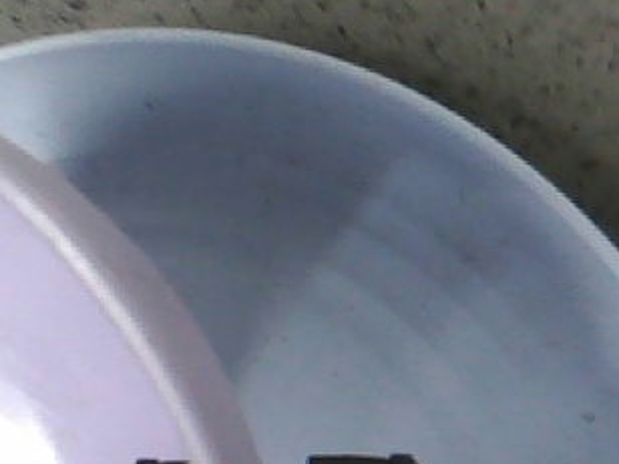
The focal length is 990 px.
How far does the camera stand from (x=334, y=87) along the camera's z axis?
0.602 feet

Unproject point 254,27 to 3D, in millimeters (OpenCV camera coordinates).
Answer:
(-12, -45, 217)

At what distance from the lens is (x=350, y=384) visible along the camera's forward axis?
0.186m

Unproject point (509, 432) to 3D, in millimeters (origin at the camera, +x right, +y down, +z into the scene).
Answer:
(35, 36, 175)

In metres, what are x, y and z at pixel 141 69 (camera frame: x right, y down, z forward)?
(-0.032, -0.031, 0.189)

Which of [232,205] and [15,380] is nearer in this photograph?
[15,380]

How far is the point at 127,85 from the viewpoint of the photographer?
19.1 centimetres

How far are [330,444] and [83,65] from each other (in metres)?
0.086

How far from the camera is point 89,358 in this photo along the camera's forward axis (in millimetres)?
144

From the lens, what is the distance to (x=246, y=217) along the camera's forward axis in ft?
0.634

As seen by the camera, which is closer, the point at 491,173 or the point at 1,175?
the point at 1,175

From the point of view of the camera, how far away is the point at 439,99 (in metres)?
0.204

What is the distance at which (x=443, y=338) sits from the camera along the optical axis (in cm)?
18.1

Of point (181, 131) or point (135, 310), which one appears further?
point (181, 131)

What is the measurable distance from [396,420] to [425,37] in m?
0.080

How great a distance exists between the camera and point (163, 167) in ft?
0.642

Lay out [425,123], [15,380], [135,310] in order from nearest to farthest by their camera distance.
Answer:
1. [135,310]
2. [15,380]
3. [425,123]

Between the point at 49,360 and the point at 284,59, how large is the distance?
7.3 centimetres

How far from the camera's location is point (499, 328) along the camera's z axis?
176mm

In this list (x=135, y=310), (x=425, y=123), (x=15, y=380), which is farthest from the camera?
(x=425, y=123)

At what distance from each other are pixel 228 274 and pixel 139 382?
0.181 feet

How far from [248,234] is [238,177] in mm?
11

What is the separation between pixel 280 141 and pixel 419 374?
0.167 feet
